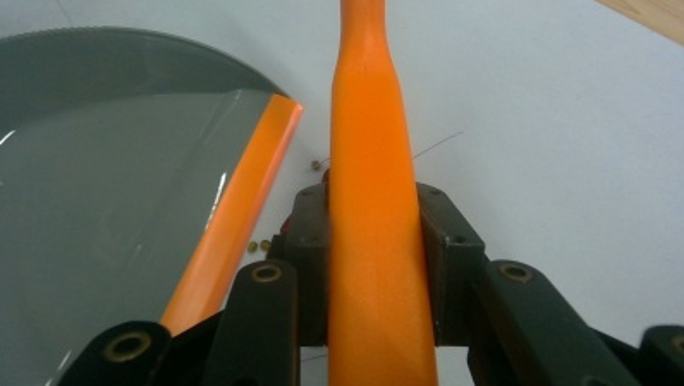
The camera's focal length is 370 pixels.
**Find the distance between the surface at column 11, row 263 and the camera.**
14.8 cm

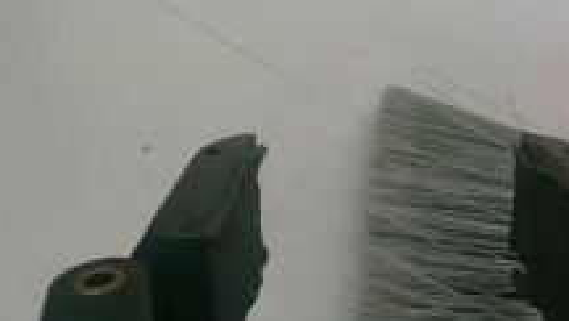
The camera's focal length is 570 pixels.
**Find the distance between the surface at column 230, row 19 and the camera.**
21.1 cm

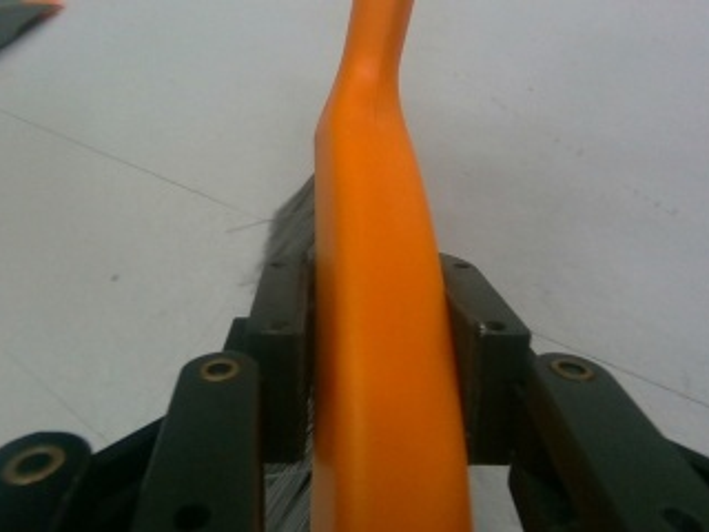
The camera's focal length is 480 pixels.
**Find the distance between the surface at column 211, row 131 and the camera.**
21.5 cm

